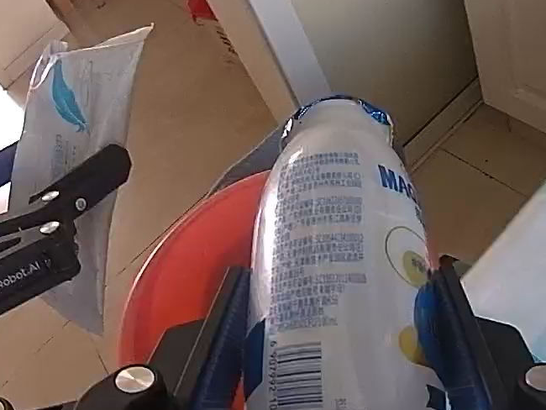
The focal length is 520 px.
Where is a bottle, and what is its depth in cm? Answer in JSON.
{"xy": [346, 407], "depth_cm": 8.2}
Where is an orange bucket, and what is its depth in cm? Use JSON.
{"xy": [178, 282], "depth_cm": 36.6}
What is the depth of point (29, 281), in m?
0.148
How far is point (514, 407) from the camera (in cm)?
7.1
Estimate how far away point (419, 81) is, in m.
0.920
